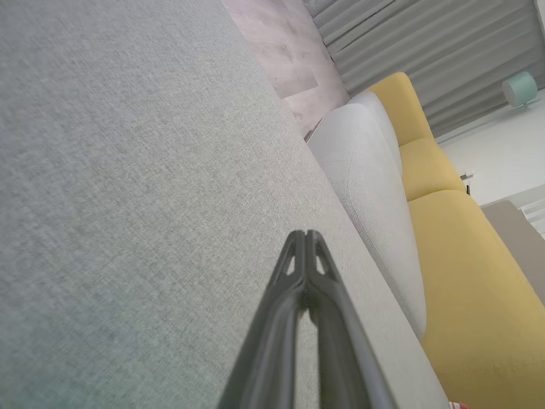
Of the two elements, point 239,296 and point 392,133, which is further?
point 392,133

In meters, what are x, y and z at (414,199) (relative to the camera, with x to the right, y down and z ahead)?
(0.859, -0.031, 1.595)

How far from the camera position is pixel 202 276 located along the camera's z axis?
15.1 centimetres

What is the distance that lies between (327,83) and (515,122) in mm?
1875

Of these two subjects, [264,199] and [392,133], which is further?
[392,133]

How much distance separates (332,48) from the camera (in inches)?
128.44

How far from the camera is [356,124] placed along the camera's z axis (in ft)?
3.550

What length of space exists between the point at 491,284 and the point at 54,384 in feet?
3.587

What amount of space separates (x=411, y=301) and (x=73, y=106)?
79.2 centimetres

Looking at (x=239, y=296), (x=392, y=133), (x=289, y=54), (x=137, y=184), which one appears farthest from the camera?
(x=392, y=133)

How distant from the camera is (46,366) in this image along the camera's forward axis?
0.094m

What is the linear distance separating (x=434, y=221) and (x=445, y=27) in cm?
271.5

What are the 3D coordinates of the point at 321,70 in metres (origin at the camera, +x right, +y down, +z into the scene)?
(0.441, -1.209, 2.511)

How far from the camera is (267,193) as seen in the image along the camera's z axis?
229mm

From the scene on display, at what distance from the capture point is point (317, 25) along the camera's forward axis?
10.550 feet

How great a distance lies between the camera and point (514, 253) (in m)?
1.220

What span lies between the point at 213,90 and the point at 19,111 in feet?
0.457

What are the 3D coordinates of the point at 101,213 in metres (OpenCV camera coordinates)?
(-0.073, 0.004, 0.125)

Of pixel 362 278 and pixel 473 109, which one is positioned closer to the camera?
pixel 362 278

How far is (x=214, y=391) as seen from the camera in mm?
131

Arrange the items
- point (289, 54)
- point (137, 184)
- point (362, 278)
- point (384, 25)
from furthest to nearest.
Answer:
point (384, 25) > point (289, 54) > point (362, 278) > point (137, 184)

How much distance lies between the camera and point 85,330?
0.347 ft

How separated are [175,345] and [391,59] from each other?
3729 mm
